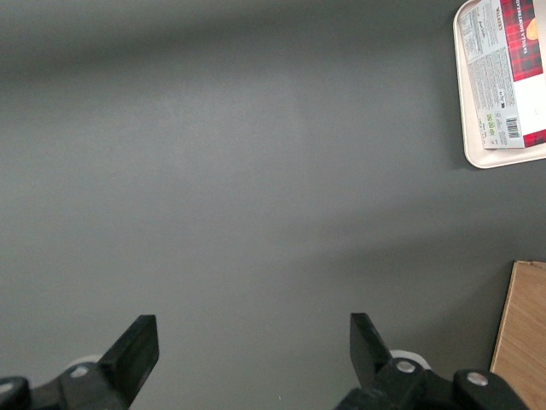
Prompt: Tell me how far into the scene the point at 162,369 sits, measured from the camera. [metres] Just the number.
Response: 0.631

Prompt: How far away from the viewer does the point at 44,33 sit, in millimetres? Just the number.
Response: 528

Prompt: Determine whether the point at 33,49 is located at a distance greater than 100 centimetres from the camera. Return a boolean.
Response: false

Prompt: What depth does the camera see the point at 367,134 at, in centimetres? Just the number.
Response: 53.2

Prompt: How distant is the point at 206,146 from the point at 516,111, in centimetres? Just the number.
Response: 44.4

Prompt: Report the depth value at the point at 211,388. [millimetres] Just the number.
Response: 623

